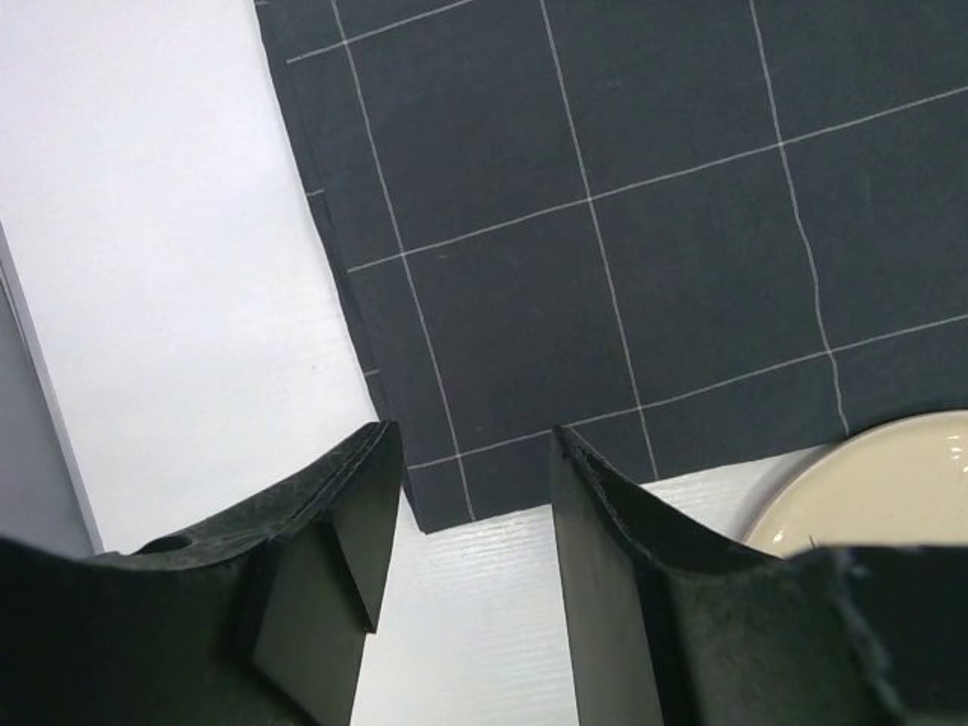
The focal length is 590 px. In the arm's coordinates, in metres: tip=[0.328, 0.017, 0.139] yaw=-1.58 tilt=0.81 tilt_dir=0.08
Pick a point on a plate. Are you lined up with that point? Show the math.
Plate: at (893, 483)
Where the gripper would land if it went straight down: (509, 380)
Gap right in the image ≈ 0.173 m
Gap up in the image ≈ -0.043 m
Image right, in the arm's axes = (cos(yaw), sin(yaw)) = (cos(-1.58), sin(-1.58)) = (-0.009, -1.000)
Image up, in the arm's axes = (-sin(yaw), cos(yaw)) = (1.000, -0.009)
Move = gap right * image right + gap up * image up = 0.173 * (-0.009, -1.000) + (-0.043) * (1.000, -0.009) = (-0.045, -0.173) m
Goal = tip + move = (0.328, 0.017) + (-0.045, -0.173) = (0.283, -0.156) m
Distance to move = sqrt((-0.045)^2 + (-0.173)^2) = 0.179 m
Lined up (within 0.02 m)? 0.179 >= 0.02, so no
